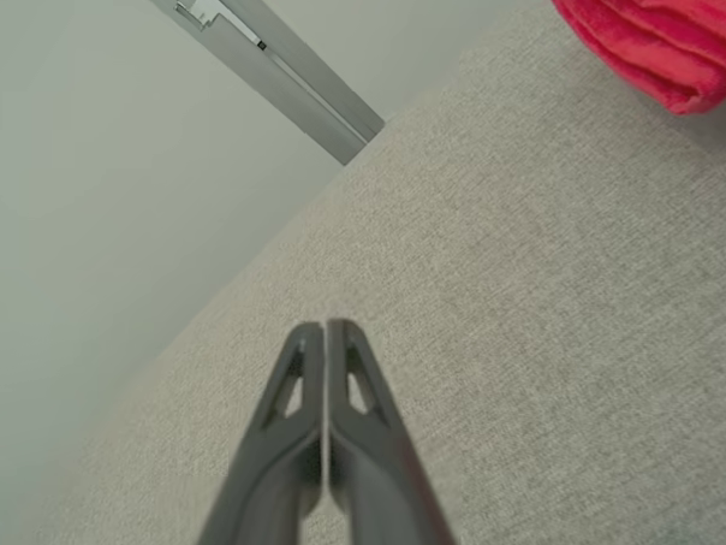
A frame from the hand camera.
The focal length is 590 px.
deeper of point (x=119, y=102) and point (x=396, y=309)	point (x=119, y=102)
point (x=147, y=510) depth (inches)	13.3
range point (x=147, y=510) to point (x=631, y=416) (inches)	11.0
